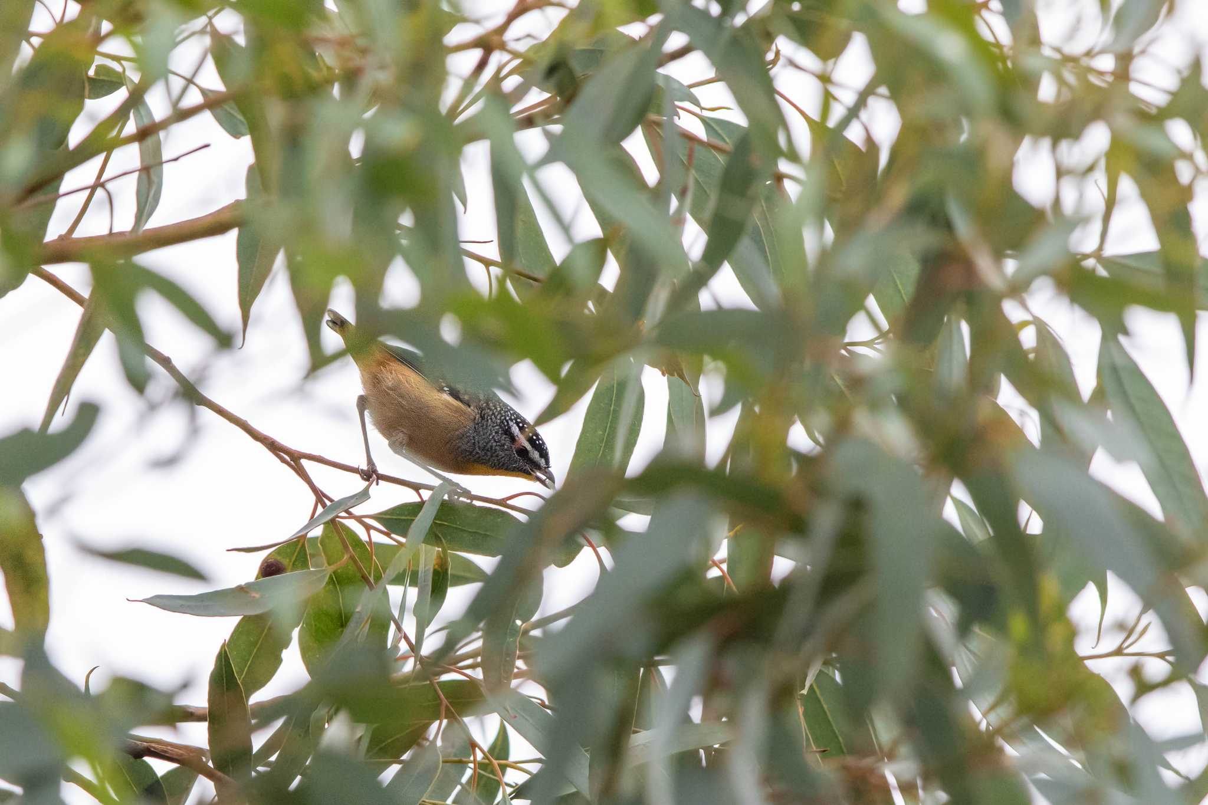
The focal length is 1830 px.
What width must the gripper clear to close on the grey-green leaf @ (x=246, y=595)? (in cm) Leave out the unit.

1.1

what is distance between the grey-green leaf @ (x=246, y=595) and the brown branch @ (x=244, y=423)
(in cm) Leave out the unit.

11.3

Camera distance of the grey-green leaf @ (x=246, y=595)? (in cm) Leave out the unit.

66.2

